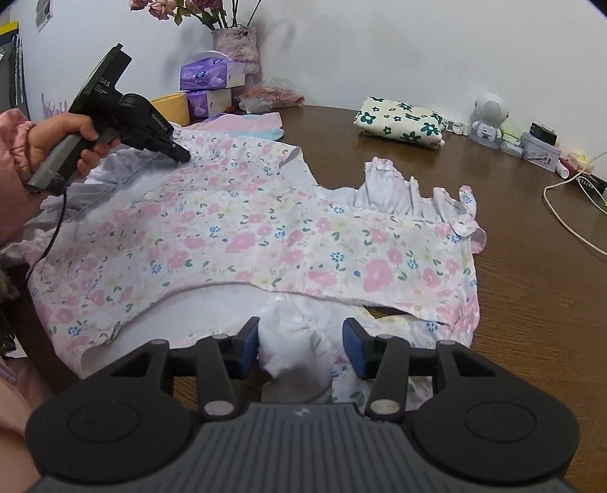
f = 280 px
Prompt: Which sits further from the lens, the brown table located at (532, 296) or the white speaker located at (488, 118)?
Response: the white speaker

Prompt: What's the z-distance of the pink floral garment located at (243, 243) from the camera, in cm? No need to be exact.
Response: 23 centimeters

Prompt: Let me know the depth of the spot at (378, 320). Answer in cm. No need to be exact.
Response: 15 centimeters

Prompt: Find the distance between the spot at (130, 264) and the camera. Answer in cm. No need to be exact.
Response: 21 centimeters

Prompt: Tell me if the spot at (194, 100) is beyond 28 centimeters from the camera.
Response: yep

